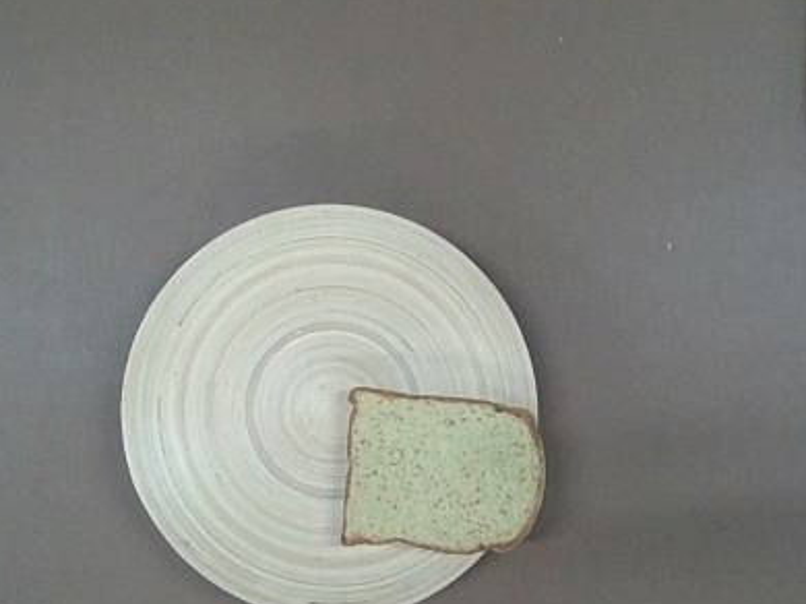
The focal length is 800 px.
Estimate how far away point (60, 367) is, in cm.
60.8
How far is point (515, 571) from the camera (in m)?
0.629
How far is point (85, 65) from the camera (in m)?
0.597
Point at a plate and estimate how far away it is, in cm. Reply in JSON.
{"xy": [311, 303], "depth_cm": 59.6}
